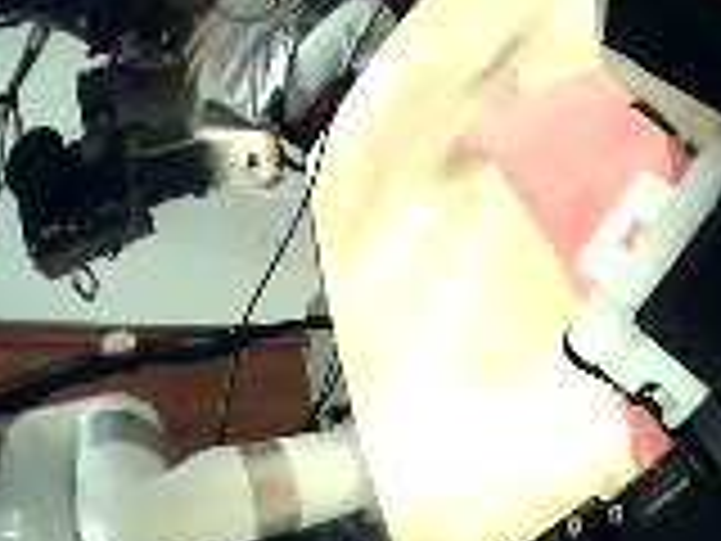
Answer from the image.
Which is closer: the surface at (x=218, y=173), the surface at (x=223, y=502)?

surface at (x=218, y=173)

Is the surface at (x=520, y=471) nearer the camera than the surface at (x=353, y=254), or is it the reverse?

surface at (x=520, y=471)

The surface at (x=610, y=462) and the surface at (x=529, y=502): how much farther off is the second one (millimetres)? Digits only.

37

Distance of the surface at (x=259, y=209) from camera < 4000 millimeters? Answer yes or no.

Yes

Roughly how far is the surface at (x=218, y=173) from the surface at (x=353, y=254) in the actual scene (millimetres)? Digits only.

220

